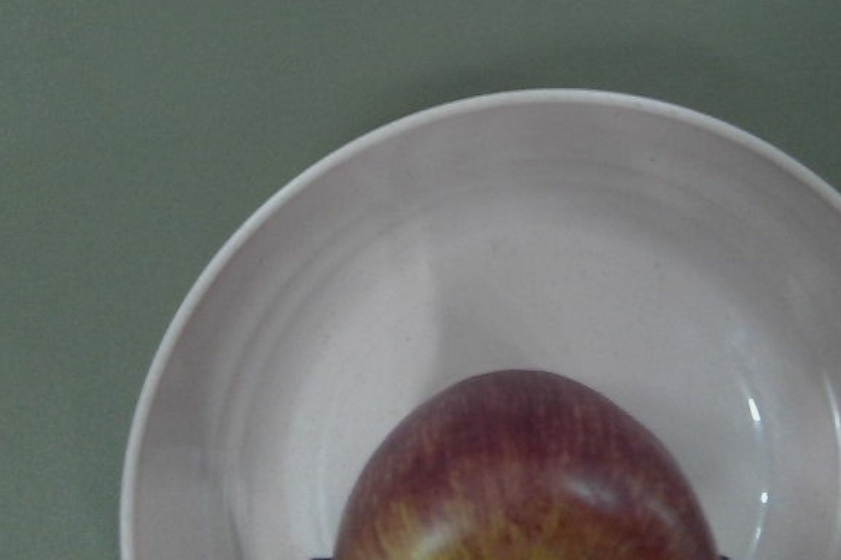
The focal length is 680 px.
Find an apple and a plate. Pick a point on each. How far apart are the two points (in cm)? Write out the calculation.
Apple: pixel (517, 465), depth ≈ 11.7 cm
Plate: pixel (611, 241), depth ≈ 17.9 cm
Difference across the image ≈ 4.6 cm
Depth difference = 17.9 - 11.7 = 6.2 cm
Total distance = √(difference across the image² + depth difference²) = √(4.6² + 6.2²) = 7.7 cm
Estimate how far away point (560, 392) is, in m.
0.14
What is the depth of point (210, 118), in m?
0.18
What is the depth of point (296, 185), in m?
0.16
